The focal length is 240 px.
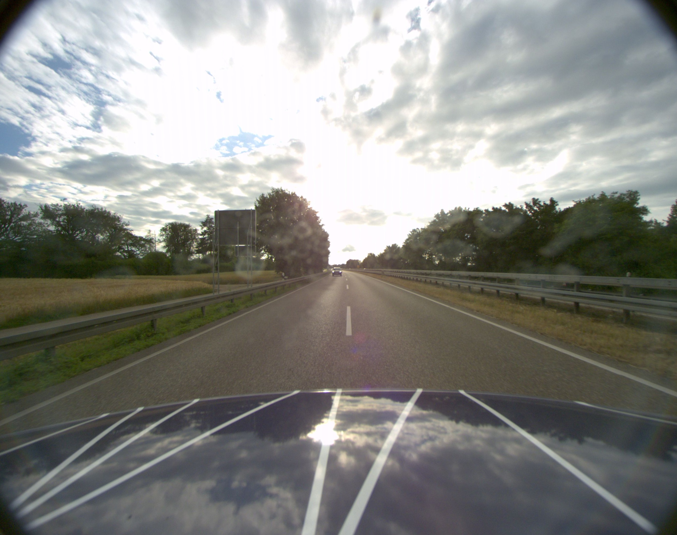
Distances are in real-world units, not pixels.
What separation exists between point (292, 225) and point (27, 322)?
23.4 meters

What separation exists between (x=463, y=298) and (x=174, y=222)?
80.7 meters

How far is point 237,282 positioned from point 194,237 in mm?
46228

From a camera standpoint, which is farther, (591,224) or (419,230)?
(419,230)

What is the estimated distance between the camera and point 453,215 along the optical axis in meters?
44.1

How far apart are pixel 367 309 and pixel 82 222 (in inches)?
1688

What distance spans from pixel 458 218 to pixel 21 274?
6135 centimetres

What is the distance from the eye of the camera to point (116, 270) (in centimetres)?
3408

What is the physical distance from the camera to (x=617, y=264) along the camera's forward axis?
17601mm

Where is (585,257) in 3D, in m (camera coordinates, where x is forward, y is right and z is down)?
(19.55, 20.22, -1.01)

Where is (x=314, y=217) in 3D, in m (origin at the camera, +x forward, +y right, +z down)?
(32.47, -3.41, -7.17)

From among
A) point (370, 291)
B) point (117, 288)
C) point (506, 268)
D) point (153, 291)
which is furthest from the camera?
point (506, 268)

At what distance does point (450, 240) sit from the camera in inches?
1557

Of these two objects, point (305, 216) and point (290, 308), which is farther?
point (305, 216)

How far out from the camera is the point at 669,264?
48.8ft

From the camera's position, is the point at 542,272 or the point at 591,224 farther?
the point at 542,272

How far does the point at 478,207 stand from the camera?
1438 inches

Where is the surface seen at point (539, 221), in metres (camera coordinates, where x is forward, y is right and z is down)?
(23.84, 20.06, -4.84)

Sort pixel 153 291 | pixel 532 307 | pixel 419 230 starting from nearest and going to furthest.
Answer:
pixel 532 307 < pixel 153 291 < pixel 419 230

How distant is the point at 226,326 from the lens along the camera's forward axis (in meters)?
7.15

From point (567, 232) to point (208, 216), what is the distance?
71.8 m

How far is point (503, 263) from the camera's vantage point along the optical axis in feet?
96.6

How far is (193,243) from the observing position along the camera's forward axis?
239 ft
